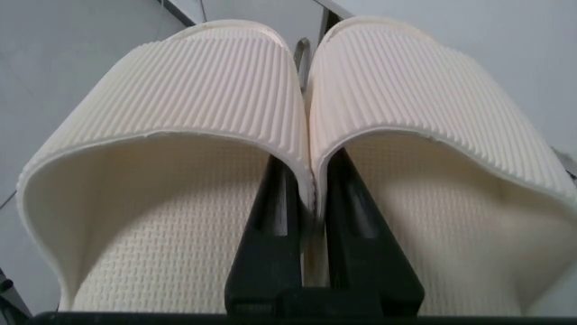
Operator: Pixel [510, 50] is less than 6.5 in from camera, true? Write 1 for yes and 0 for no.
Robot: 0
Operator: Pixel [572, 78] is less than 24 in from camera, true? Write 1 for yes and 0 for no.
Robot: 1
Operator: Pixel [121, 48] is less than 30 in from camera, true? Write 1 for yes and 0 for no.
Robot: 0
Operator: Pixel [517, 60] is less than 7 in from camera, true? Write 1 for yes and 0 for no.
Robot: 0
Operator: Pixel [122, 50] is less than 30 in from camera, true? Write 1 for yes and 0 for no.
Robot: 0
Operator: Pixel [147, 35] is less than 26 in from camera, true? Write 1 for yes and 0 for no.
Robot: 0
